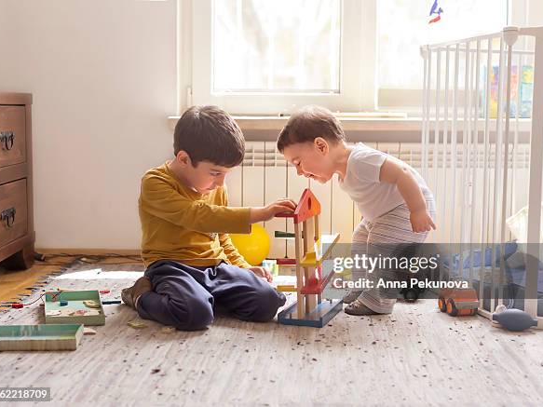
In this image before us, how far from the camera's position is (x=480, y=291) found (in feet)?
6.93

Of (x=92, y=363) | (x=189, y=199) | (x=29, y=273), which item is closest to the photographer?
(x=92, y=363)

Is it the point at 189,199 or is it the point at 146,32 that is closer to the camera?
the point at 189,199

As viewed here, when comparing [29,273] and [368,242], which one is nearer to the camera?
[368,242]

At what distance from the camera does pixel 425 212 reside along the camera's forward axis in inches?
78.8

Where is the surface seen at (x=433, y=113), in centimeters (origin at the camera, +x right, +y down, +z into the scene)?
(62, -34, 303)

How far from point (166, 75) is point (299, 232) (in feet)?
4.02

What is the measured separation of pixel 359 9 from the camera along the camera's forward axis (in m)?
2.98

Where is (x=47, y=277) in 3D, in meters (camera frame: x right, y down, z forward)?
(-0.74, 0.24, 2.64)

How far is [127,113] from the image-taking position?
2.97 m

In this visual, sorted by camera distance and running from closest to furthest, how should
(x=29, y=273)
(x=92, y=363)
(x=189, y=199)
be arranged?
(x=92, y=363), (x=189, y=199), (x=29, y=273)

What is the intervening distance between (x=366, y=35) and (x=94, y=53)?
102 centimetres

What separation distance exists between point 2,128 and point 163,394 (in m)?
1.45

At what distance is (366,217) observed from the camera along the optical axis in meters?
2.24

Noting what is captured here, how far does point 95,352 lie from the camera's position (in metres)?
1.74

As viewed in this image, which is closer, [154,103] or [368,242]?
[368,242]

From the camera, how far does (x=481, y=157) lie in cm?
296

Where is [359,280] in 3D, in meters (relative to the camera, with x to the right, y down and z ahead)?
(0.25, 0.22, 2.26)

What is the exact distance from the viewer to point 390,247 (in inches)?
84.8

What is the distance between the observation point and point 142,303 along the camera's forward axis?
6.70 ft

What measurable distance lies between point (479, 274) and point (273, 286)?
1.91 feet

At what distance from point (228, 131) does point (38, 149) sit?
3.97 feet

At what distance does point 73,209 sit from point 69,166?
0.16 m
